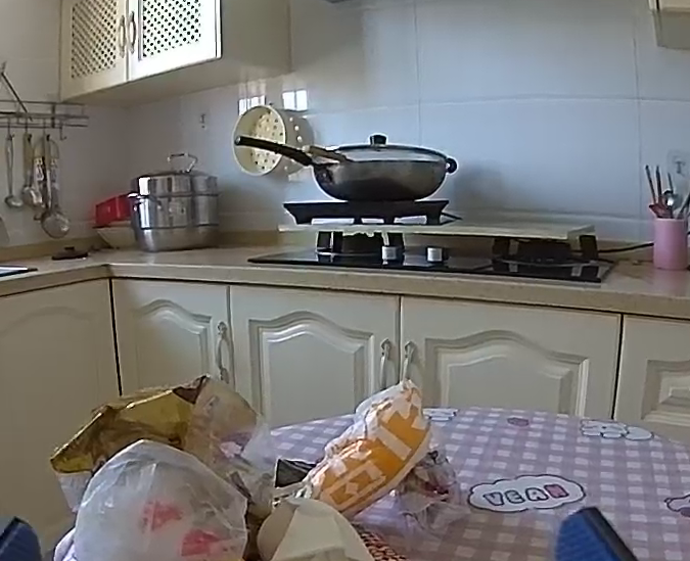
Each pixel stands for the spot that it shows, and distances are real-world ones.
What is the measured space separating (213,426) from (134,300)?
1.274 meters

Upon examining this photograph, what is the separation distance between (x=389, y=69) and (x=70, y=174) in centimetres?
115.2

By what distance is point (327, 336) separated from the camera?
1247 millimetres

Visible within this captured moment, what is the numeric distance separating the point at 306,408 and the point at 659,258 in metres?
0.842

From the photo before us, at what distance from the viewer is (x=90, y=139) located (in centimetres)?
210.4

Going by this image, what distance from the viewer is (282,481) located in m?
0.461

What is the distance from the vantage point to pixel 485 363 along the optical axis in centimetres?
108.5

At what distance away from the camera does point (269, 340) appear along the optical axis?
1324 millimetres

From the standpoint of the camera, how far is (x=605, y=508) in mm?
428

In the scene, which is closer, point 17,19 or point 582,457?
point 582,457

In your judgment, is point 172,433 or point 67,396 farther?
point 67,396

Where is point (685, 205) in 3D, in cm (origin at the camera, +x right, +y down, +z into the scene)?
(77.5, -18.4, 128.3)

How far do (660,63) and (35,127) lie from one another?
189.6cm

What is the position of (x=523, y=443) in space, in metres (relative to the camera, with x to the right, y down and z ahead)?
(0.170, 0.150, 0.561)

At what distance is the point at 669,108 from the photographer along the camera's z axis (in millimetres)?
1361

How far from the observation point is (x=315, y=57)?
1843 mm

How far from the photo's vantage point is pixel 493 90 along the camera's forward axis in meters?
1.586

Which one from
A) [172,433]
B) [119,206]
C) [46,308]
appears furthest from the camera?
[119,206]

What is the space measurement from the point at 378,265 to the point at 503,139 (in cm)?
57.2

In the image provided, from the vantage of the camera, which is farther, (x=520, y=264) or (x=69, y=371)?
(x=69, y=371)

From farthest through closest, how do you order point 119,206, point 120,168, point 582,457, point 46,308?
point 120,168 → point 119,206 → point 46,308 → point 582,457

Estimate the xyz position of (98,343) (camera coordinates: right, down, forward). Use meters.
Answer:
(-0.632, 0.156, 1.531)

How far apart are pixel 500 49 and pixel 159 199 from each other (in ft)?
3.495
